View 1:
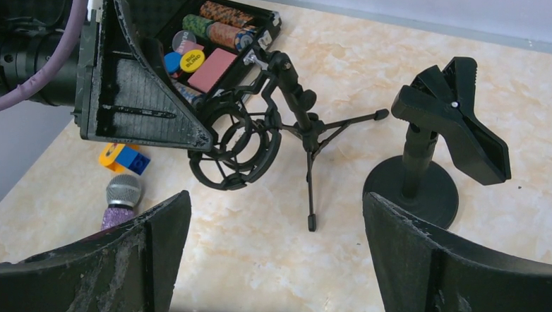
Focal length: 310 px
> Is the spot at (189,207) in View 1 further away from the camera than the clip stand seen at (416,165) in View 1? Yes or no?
No.
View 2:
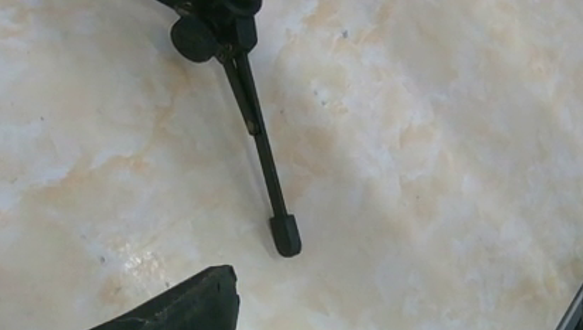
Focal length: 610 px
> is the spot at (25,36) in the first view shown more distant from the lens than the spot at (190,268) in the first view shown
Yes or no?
No.
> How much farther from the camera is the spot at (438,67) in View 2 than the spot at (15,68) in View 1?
0.204 m.
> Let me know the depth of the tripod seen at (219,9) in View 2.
0.301 m.
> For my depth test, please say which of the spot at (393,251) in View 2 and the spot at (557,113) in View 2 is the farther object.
The spot at (557,113) in View 2.
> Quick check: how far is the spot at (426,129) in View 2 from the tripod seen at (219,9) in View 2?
0.166 m.
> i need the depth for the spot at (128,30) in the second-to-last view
0.207 m.
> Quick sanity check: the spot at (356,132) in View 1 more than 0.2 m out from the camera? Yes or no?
Yes.
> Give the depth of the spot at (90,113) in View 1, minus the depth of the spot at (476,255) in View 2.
-0.184 m.
